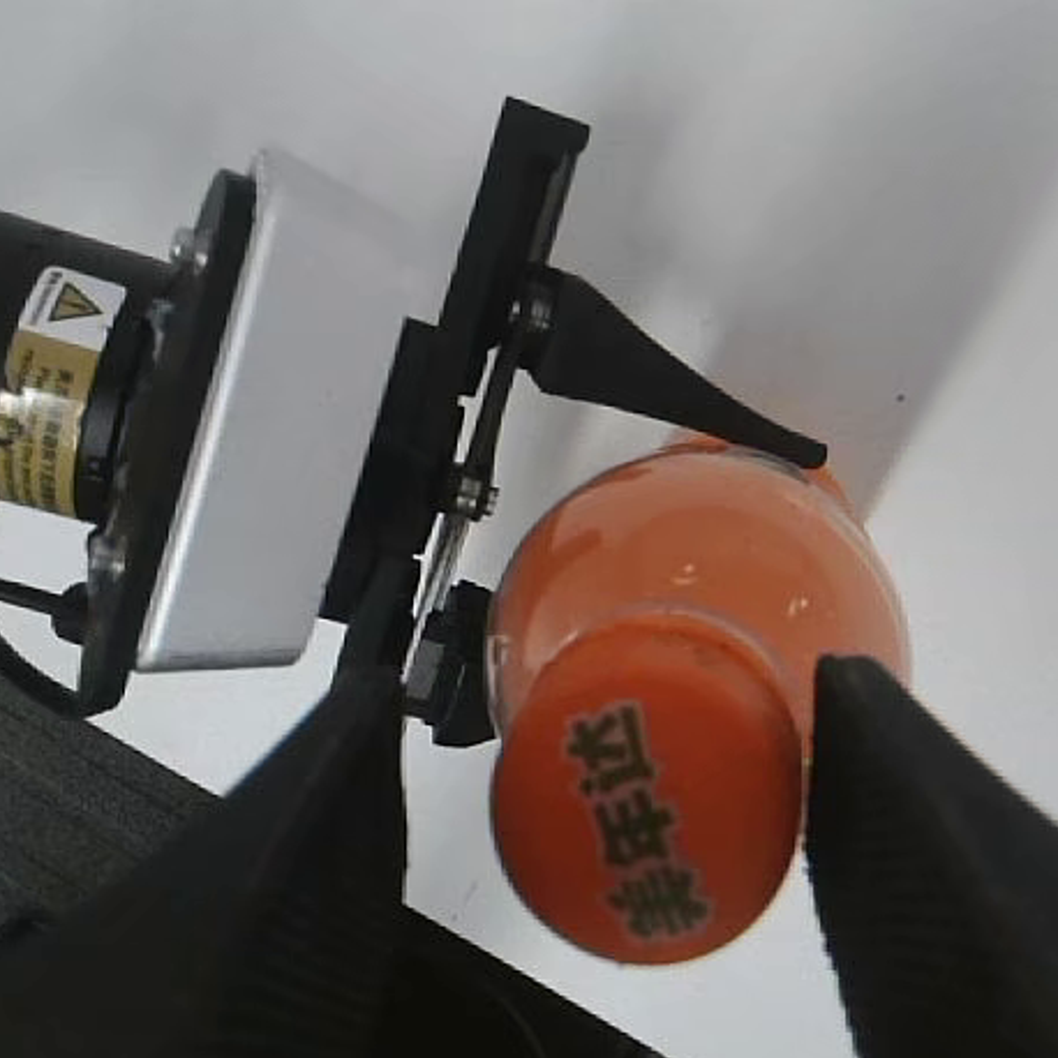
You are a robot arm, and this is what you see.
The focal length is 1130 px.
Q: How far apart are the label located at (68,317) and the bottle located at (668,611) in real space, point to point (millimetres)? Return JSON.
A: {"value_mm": 152}
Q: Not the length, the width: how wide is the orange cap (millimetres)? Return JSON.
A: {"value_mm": 30}
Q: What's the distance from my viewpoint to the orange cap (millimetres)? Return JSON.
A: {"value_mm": 107}
